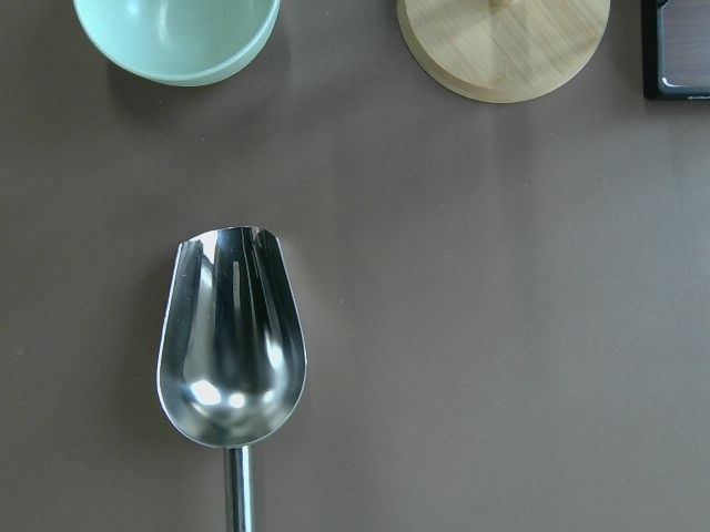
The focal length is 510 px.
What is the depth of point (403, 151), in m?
0.367
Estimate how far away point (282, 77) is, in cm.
37.1
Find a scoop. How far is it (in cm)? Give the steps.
Position in the image: (233, 351)
Edges: (158, 367), (302, 388)
Size in the image = √((302 − 158)² + (388 − 367)²) = 146 px
True size ≈ 9.5 cm
Depth = focal length × true size ÷ size in the image = 510 × 9.5 ÷ 146 = 33.2 cm
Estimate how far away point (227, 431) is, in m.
0.332
